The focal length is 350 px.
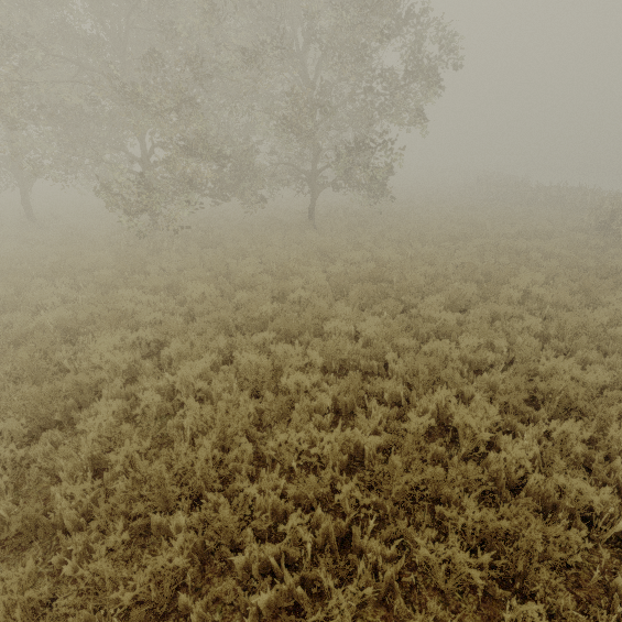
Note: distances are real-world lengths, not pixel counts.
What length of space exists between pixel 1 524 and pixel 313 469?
11.5ft

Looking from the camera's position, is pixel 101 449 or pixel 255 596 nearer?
pixel 255 596

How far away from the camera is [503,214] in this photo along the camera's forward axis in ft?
68.1

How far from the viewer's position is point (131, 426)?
4.59 metres

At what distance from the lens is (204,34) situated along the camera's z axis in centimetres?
1169

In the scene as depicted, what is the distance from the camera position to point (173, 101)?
39.2 ft

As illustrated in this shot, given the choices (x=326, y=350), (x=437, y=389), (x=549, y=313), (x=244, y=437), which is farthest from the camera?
(x=549, y=313)

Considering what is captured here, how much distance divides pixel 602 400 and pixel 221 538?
576 centimetres

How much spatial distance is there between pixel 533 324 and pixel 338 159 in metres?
11.9

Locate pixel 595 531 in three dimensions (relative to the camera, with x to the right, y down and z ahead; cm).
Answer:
(311, 241, 365)

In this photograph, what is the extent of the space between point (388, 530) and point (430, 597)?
66 centimetres

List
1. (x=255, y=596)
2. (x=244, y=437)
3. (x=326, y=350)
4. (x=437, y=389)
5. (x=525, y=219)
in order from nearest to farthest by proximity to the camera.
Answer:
(x=255, y=596)
(x=244, y=437)
(x=437, y=389)
(x=326, y=350)
(x=525, y=219)

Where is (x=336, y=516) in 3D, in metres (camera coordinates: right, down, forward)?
(0.30, 2.39, 4.00)

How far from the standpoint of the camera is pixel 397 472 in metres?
3.94

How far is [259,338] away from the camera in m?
7.10

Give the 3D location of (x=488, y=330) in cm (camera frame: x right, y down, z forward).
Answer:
(395, 45, 764)

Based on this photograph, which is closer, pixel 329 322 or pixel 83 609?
pixel 83 609

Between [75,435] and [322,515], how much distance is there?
3944 millimetres

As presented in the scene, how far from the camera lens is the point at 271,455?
472cm

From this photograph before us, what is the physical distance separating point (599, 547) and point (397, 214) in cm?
1996

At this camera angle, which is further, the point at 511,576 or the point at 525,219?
the point at 525,219

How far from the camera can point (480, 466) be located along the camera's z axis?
4395mm

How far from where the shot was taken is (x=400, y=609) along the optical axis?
2.85 metres
